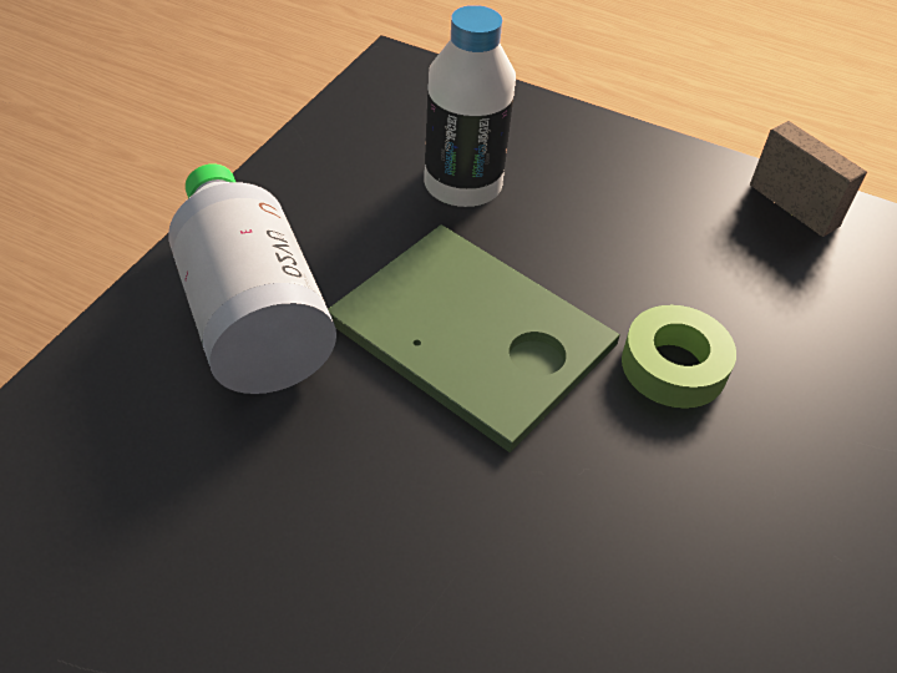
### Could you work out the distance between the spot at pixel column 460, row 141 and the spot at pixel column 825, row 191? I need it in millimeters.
238

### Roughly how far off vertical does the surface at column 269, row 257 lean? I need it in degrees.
72

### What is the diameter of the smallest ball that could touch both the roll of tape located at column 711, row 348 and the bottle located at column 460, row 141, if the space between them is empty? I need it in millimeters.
142

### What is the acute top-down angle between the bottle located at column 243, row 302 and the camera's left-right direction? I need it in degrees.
67

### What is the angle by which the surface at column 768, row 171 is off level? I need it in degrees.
90

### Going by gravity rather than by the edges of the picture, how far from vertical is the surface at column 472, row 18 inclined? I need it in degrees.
90

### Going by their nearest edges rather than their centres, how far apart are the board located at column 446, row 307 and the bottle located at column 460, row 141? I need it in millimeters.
31

